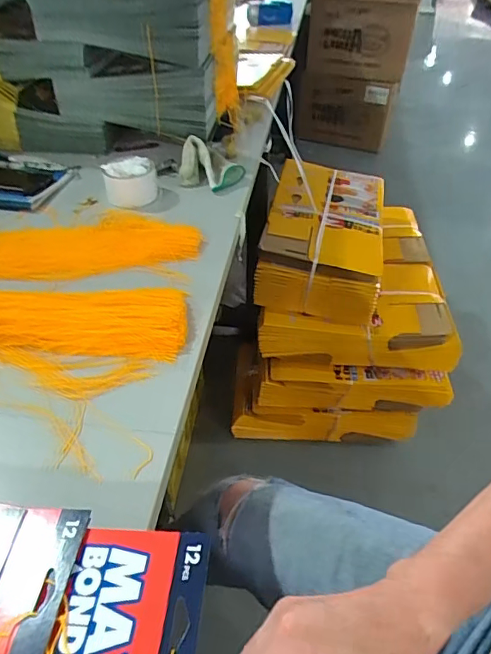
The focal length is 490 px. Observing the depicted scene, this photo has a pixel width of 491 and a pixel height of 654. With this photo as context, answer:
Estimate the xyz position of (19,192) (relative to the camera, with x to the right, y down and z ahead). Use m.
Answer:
(-0.357, -0.213, 0.779)

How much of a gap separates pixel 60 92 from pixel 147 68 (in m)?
0.18

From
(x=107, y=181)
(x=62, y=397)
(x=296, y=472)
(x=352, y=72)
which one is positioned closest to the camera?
(x=62, y=397)

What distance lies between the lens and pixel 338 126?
2323mm

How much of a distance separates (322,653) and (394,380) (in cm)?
91.0

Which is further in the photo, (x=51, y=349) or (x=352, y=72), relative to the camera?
(x=352, y=72)

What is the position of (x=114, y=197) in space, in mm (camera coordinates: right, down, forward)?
(-208, -206, 785)

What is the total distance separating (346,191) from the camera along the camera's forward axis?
1.20 m

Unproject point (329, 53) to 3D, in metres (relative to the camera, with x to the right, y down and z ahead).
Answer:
(0.379, -1.243, 2.237)

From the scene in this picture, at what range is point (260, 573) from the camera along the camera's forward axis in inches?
20.77

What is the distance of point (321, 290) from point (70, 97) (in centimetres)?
60.6

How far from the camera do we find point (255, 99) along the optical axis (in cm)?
107.0

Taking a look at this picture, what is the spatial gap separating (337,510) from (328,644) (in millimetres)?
260

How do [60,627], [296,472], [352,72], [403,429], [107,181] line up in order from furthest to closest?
[352,72]
[296,472]
[403,429]
[107,181]
[60,627]

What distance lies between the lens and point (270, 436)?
1.29 meters

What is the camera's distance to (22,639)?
301 millimetres

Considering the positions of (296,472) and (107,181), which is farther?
(296,472)

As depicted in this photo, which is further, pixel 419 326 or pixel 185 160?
pixel 419 326

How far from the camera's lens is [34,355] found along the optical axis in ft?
1.79

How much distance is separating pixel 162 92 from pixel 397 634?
0.83m

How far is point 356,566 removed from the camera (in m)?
0.47

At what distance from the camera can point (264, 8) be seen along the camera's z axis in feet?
6.03

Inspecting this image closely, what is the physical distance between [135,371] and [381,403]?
0.81 m
